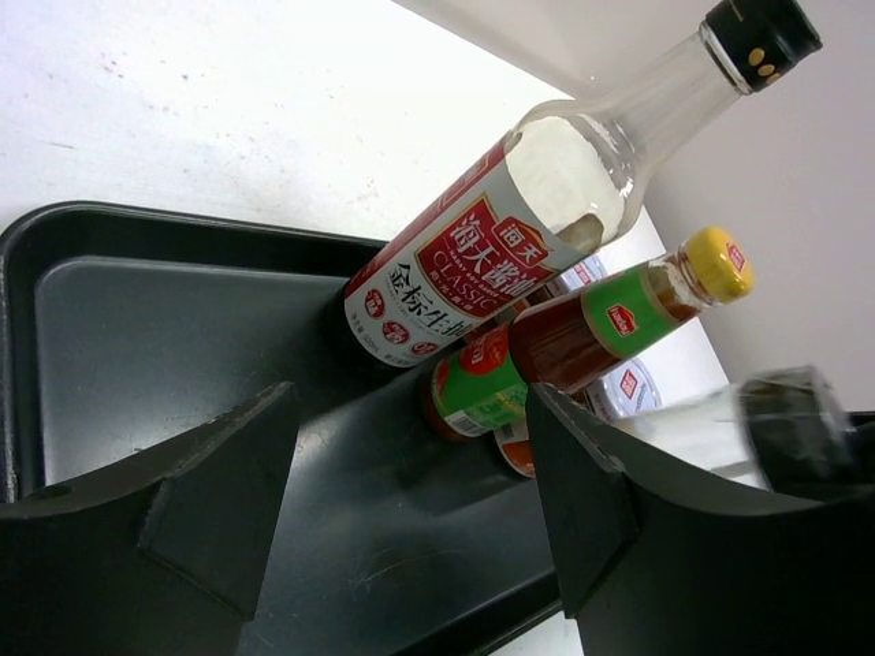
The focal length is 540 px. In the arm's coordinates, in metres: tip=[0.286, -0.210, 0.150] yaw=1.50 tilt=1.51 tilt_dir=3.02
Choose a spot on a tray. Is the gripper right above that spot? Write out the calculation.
Tray: pixel (151, 320)
Spot straight below the gripper: (229, 510)
Error right in the picture ≈ -0.057 m
Error up in the picture ≈ 0.078 m
Picture right, in the arm's axes = (cos(yaw), sin(yaw)) = (cos(1.50), sin(1.50)) = (0.071, 0.997)
Picture up, in the arm's axes = (-sin(yaw), cos(yaw)) = (-0.997, 0.071)
Move = error right * picture right + error up * picture up = -0.057 * (0.071, 0.997) + 0.078 * (-0.997, 0.071) = (-0.082, -0.051) m
Target = tip + move = (0.286, -0.210) + (-0.082, -0.051) = (0.204, -0.261) m
Length of the move = sqrt((-0.082)^2 + (-0.051)^2) = 0.097 m
Lined up (within 0.02 m)? 0.097 >= 0.02, so no
